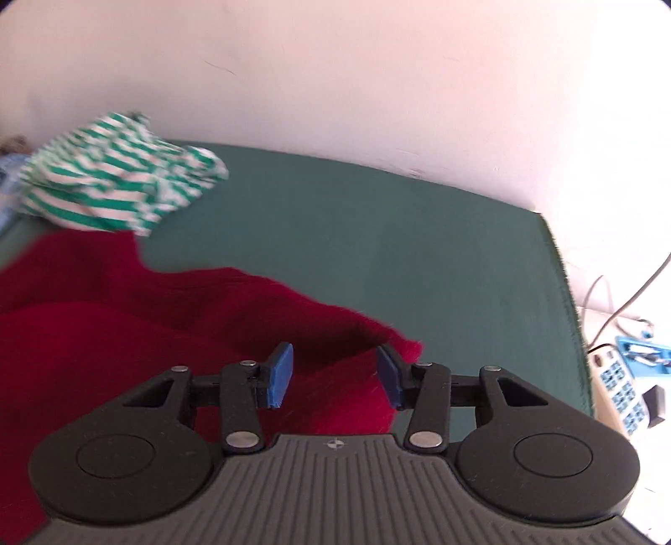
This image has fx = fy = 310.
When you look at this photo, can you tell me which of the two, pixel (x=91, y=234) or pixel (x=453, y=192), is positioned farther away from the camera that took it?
pixel (x=453, y=192)
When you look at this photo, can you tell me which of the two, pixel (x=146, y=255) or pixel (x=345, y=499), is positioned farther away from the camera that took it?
pixel (x=146, y=255)
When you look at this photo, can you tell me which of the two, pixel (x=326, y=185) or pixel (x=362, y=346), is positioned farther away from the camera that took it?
pixel (x=326, y=185)
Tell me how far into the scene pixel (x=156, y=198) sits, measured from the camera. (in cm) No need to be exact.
30 centimeters
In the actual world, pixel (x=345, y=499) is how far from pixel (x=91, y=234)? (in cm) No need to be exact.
33 centimeters
